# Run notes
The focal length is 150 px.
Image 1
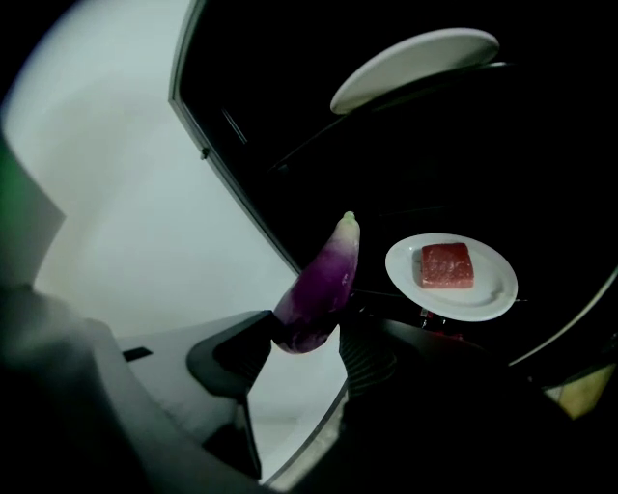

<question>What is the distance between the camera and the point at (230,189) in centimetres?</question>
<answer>I'd estimate 16.4cm.</answer>
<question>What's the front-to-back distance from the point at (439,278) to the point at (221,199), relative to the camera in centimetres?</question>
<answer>3.4cm behind.</answer>
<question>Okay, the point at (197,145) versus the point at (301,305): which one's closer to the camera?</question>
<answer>The point at (301,305) is closer to the camera.</answer>
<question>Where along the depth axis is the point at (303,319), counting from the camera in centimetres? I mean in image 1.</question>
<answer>Close to 8.5cm.</answer>
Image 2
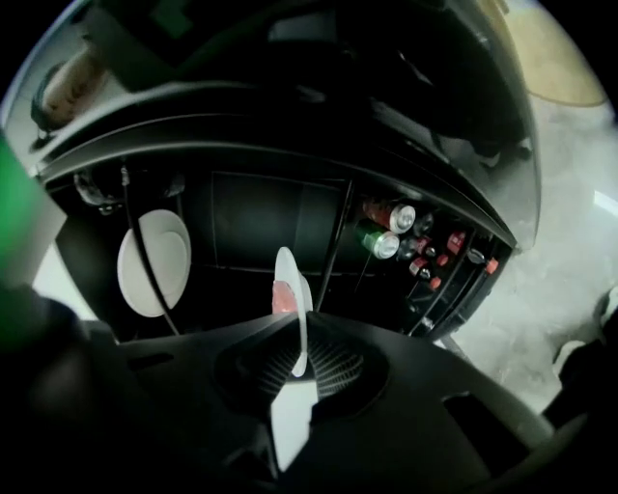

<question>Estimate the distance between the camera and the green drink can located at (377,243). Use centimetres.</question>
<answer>I'd estimate 28.0cm.</answer>
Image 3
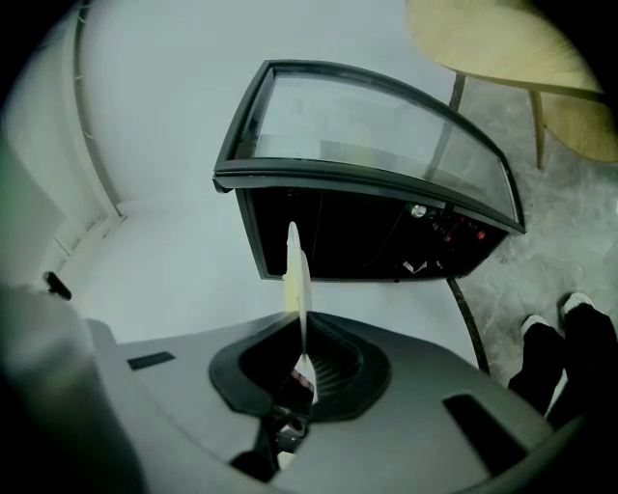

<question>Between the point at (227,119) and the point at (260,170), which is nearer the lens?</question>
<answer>The point at (260,170), by the look of it.</answer>
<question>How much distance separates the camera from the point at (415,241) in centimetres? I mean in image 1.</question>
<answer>19.3cm or so.</answer>
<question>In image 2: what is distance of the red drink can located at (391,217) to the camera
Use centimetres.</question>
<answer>It's 24.6cm away.</answer>
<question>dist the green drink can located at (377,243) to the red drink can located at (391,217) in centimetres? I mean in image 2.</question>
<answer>Straight line: 6.1cm.</answer>
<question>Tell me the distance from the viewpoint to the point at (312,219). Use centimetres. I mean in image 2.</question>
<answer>It's about 33.2cm away.</answer>
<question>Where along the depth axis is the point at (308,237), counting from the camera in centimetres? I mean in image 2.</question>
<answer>The depth is 34.9cm.</answer>
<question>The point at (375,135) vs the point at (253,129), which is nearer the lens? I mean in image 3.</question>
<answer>Should be the point at (253,129).</answer>
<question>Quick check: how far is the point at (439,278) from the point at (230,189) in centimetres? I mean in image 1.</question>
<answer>My estimate is 27.6cm.</answer>
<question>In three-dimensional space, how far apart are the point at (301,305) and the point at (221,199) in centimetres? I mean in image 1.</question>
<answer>Just about 16.6cm.</answer>
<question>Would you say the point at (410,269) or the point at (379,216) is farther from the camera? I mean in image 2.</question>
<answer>Probably the point at (410,269).</answer>
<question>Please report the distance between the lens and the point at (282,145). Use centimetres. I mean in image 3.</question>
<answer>Its depth is about 22.3cm.</answer>
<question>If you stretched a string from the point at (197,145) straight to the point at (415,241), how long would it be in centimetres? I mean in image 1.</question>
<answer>Best guess: 32.6cm.</answer>
